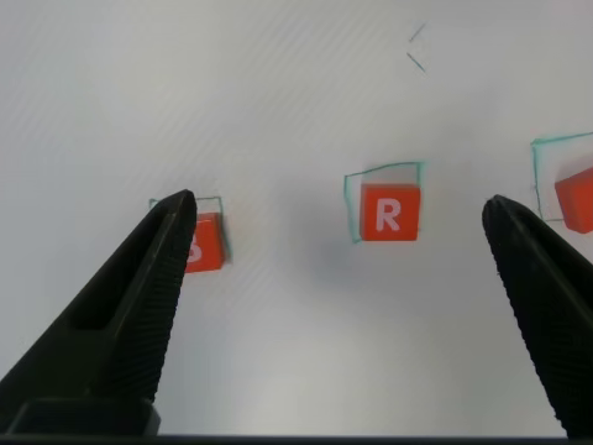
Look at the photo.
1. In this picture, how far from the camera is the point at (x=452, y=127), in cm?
It's roughly 21.4cm from the lens.
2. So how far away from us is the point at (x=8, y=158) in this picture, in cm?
Close to 21.6cm.
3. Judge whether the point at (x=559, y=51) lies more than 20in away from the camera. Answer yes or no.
No
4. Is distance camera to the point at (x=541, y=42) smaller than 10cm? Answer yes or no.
No
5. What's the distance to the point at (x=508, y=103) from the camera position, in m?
Close to 0.211m.
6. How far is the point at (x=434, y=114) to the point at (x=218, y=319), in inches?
It's about 6.7in.
